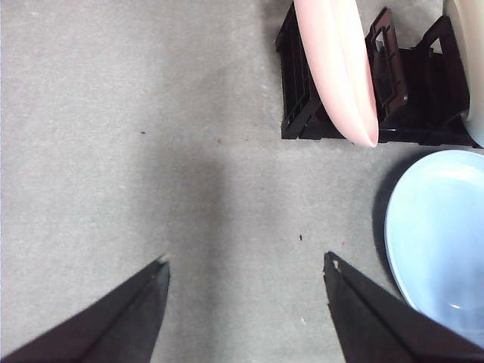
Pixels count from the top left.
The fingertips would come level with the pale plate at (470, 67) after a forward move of 0.197 m.
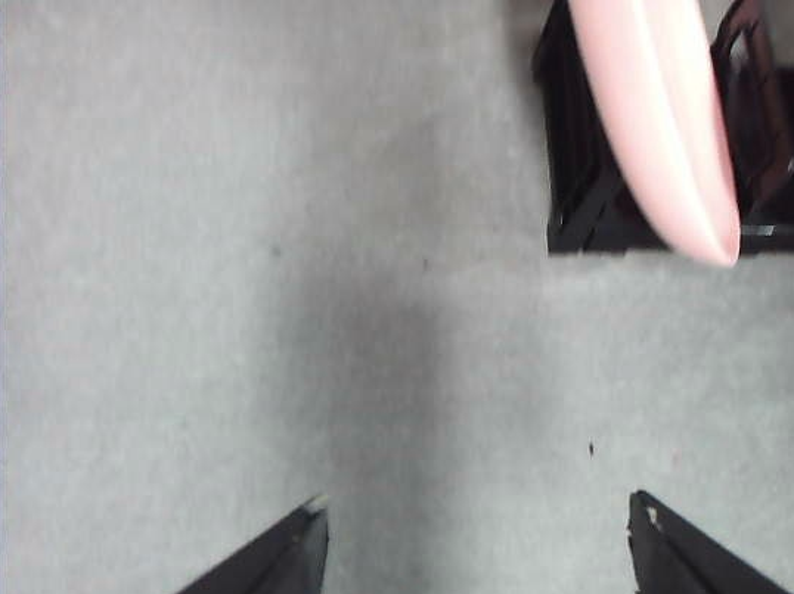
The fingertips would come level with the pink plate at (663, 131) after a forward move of 0.141 m.
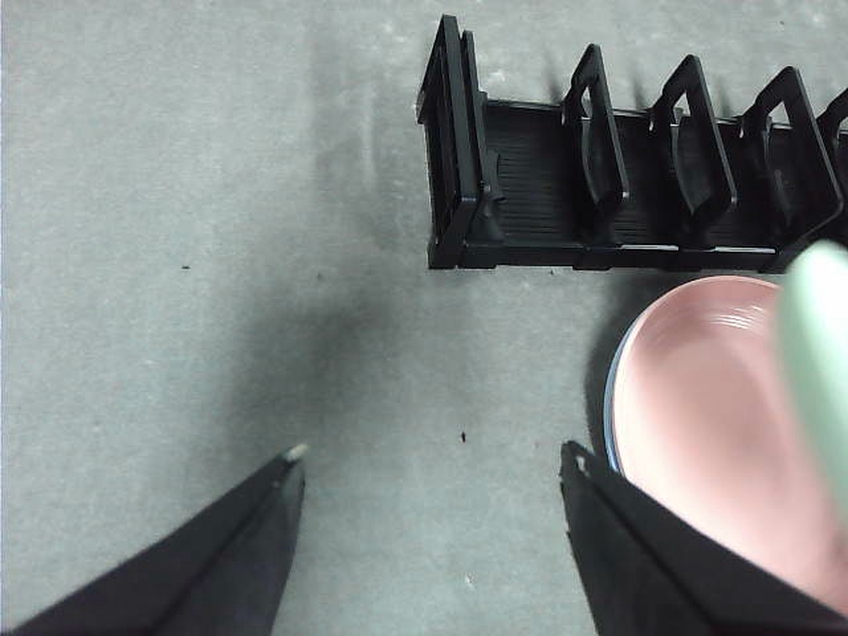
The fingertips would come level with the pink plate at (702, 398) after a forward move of 0.223 m.
